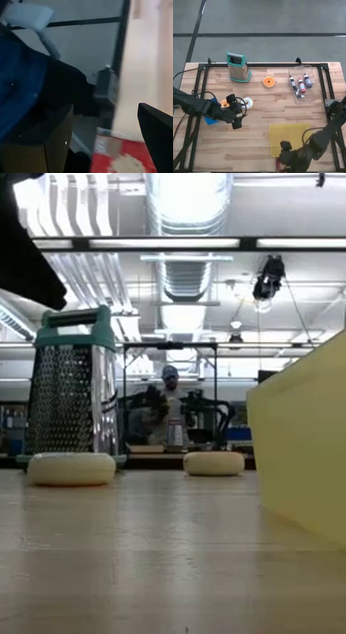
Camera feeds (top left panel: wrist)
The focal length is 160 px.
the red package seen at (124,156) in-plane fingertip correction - Right 35 mm / down 126 mm
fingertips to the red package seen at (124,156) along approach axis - 86 mm
